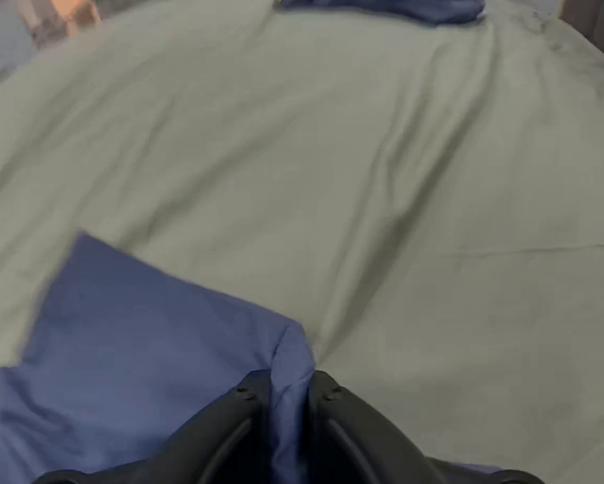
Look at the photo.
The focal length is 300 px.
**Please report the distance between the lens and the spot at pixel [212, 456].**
61 millimetres.

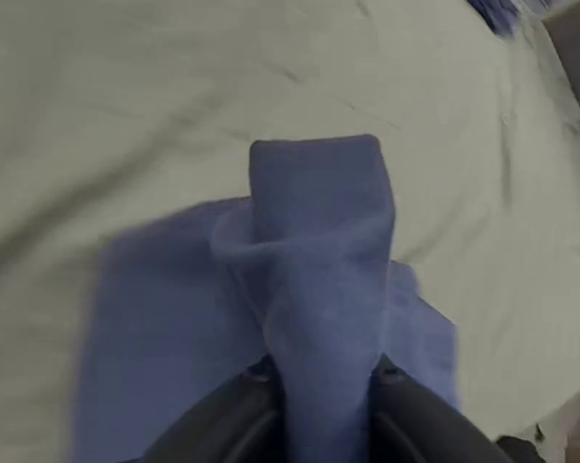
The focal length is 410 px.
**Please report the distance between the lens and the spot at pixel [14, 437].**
171 millimetres.

